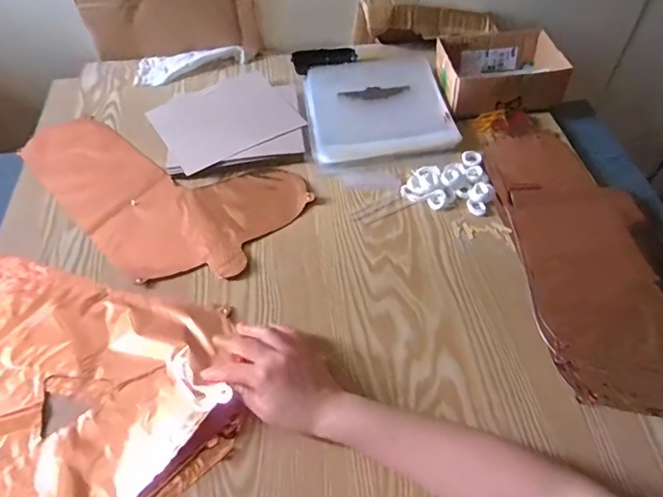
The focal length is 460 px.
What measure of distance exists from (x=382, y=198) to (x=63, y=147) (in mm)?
486

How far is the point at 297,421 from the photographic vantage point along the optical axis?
432 mm

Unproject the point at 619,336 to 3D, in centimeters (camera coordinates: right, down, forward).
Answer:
(33.6, 10.2, 51.2)

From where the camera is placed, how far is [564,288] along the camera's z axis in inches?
21.72

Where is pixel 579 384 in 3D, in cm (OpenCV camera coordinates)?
(26.1, 14.3, 46.5)

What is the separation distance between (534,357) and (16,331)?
1.892ft

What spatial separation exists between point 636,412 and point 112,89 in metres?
0.892

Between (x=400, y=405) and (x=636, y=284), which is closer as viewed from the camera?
(x=400, y=405)

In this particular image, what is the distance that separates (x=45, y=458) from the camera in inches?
18.15

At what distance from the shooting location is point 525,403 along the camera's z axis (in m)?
0.458

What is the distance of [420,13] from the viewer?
2.679 ft

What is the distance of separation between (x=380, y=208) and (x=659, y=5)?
0.903 metres

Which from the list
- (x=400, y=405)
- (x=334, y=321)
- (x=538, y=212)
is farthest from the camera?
(x=538, y=212)

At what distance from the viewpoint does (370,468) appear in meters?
0.430

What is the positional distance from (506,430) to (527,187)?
1.095 ft

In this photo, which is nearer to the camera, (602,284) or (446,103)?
(602,284)

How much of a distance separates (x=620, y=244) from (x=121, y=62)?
867 millimetres

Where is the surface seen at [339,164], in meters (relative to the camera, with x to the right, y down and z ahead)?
(0.012, -0.124, 0.680)

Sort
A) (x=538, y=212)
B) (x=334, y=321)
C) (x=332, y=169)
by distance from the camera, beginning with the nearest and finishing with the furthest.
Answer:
1. (x=334, y=321)
2. (x=538, y=212)
3. (x=332, y=169)

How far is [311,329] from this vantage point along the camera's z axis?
1.721ft

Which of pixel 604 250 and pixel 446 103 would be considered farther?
pixel 446 103

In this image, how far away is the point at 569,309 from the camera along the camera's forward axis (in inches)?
21.16

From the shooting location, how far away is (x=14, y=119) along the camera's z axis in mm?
1001
